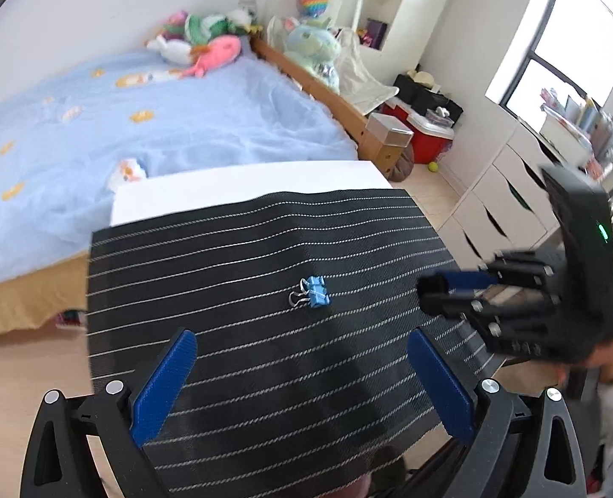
Input: Depth estimate for the white tabletop at pixel (214,184), please. Answer in centimetres.
Output: Approx. 30.1 centimeters.
Input: Which of the two, the mat at pixel (236,354) or the clip at pixel (315,293), is further from the camera?
Output: The clip.
Input: How far does point (491,276) lie from the point of view of this shot? Answer in centimetres.
Output: Approx. 17.3 centimeters.
Input: I wonder if point (148,313) is further away from the camera than point (389,324). True or false?
Output: False.
Input: distance from camera to point (273,69)? Answer in centimetres.
Output: Approx. 73.3 centimeters.
